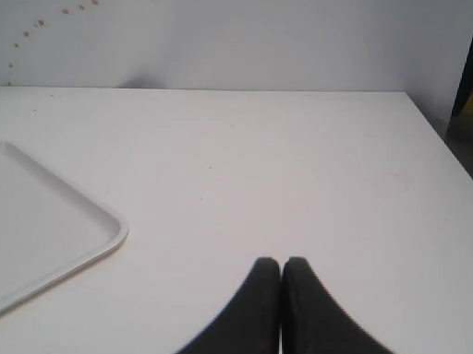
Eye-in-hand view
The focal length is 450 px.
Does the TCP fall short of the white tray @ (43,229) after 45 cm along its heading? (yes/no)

No

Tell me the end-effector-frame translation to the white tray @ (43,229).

208 mm to the left, 108 mm down and 281 mm forward

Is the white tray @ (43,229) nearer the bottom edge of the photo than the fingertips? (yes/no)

No

